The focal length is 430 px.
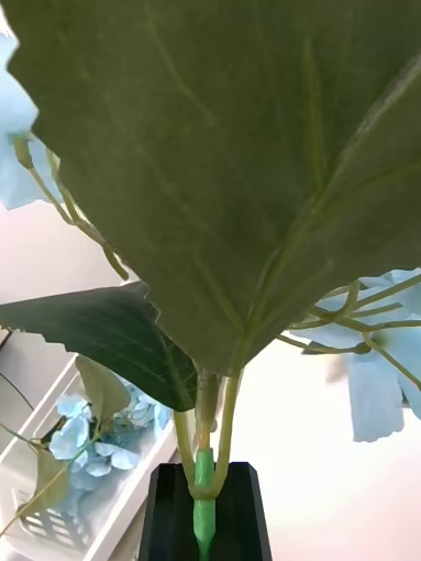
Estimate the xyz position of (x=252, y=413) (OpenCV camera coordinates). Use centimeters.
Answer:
(4.8, 15.2, 50.4)

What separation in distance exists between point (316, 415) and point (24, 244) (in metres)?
1.875

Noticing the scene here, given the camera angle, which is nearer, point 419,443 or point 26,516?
point 419,443

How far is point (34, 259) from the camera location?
203.4cm

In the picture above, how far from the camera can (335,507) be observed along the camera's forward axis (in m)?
0.361

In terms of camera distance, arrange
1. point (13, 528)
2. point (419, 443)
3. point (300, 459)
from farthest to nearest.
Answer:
point (13, 528) → point (300, 459) → point (419, 443)

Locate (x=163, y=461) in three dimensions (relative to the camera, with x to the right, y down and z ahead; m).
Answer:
(-0.056, 0.214, 0.519)

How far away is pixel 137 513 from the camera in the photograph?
52.1cm

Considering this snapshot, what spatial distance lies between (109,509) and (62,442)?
10.5 cm

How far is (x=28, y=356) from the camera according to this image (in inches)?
81.08

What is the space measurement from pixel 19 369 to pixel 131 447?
1.650 metres

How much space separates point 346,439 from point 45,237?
6.310 ft

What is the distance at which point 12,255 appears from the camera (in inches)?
78.23

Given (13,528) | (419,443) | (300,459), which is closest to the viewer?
(419,443)

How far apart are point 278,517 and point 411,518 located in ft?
0.395

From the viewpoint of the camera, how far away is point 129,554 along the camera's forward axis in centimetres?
49.4

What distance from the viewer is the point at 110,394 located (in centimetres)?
57.2

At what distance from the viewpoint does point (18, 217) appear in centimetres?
197.7

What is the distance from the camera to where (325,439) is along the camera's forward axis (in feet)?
1.345

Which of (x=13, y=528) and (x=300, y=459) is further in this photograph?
(x=13, y=528)

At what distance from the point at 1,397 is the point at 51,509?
162.8 centimetres

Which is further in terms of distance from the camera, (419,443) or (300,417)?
(300,417)

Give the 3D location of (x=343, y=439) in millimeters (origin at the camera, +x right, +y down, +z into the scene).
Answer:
(119, 142, 396)
